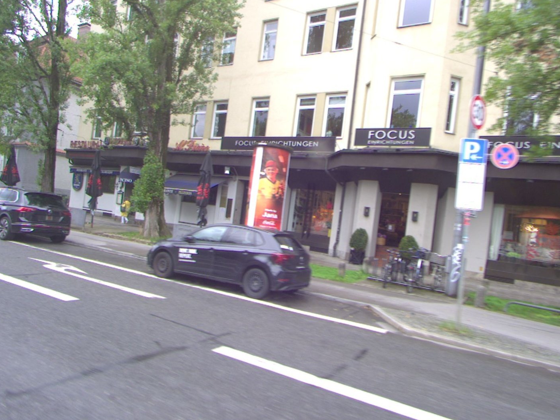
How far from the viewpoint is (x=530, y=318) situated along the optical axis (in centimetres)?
879

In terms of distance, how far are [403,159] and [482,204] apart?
8.69m

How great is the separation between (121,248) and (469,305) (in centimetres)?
1115

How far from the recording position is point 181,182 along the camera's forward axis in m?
23.5

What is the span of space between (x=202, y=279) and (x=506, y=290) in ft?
35.4

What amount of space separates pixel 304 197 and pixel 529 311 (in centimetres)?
1409

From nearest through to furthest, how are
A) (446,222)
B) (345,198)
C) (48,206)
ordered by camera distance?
(48,206) < (446,222) < (345,198)

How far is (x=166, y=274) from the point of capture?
30.1 ft

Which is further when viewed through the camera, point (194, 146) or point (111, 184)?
point (111, 184)

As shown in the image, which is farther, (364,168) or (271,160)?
(364,168)

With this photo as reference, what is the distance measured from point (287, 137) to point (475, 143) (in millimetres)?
14914

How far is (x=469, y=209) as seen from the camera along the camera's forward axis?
22.3 ft

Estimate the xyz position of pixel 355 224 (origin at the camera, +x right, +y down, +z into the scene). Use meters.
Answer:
(3.36, 0.62, 17.50)

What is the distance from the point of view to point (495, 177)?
569 inches

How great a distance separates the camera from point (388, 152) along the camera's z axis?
15.4 m

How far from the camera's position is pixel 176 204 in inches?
1003

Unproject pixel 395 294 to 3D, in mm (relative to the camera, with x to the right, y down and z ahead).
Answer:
(2995, 2112, 10079)

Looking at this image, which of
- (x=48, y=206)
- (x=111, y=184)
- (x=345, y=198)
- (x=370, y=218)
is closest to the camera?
(x=48, y=206)

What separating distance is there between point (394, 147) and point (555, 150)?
845cm

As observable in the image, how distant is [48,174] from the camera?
21.8m

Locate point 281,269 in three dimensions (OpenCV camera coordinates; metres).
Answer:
(0.03, 1.18, 8.00)

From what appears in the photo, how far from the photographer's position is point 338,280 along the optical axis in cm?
1141

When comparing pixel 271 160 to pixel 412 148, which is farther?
pixel 412 148
